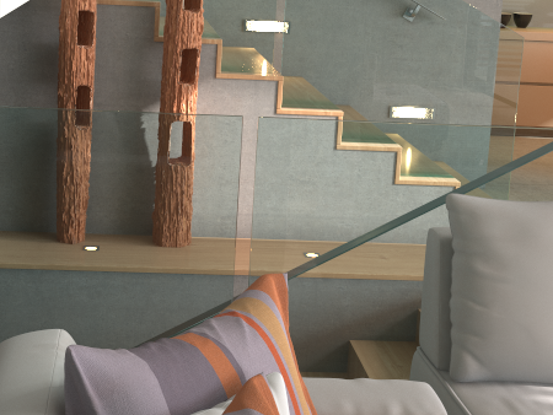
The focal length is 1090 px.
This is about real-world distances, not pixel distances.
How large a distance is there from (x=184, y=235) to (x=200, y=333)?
5.00 ft

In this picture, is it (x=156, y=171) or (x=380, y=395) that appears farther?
(x=156, y=171)

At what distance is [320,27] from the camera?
558cm

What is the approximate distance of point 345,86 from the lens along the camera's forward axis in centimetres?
567

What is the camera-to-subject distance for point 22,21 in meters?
5.29

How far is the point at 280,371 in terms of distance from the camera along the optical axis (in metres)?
2.13

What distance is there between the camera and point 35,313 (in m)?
3.56

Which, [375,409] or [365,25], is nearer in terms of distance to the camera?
[375,409]

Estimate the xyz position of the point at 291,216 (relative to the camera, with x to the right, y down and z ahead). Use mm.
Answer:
(49, 29, 3592)

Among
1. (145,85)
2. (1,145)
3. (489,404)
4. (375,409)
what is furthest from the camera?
(145,85)

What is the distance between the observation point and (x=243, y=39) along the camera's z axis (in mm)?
5544

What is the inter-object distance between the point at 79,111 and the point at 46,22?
206cm

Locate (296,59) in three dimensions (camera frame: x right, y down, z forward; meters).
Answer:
(0.10, -0.77, 5.60)

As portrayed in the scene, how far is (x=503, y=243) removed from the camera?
2.97 meters

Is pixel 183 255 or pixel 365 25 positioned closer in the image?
pixel 183 255

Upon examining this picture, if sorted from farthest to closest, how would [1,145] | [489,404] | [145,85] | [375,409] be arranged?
[145,85] → [1,145] → [489,404] → [375,409]

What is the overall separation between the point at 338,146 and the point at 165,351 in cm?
173

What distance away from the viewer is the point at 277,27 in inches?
270

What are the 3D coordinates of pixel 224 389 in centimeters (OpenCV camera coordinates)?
(-10, 33, 198)

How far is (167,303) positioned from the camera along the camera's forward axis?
3.61m

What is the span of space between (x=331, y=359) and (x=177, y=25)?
2.13 m

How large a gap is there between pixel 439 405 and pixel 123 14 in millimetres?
3443

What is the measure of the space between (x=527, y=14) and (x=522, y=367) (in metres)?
7.20
